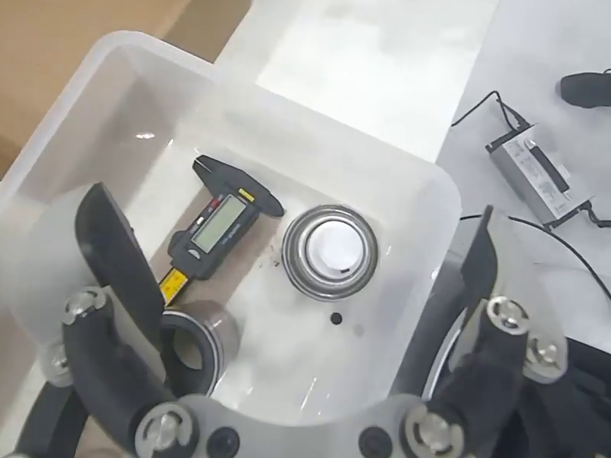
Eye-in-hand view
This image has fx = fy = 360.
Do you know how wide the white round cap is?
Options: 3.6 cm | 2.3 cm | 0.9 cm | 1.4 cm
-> 3.6 cm
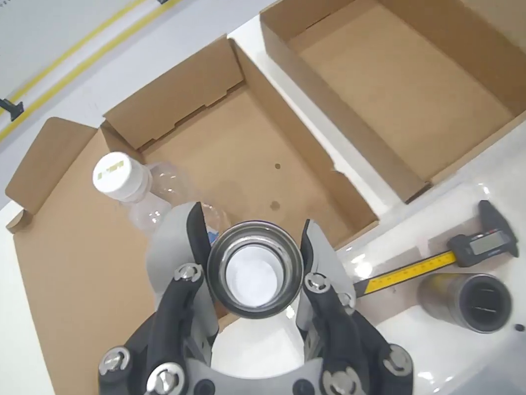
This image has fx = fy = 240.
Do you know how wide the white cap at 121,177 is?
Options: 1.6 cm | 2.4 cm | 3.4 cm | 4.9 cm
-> 3.4 cm
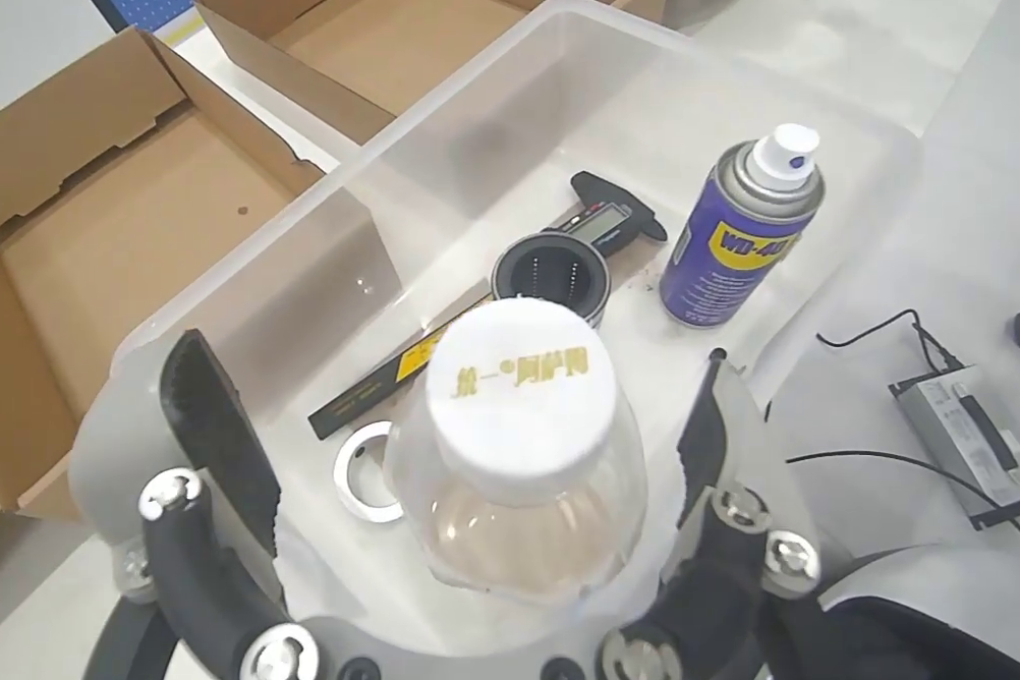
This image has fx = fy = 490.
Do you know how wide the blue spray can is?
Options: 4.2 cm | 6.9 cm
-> 4.2 cm
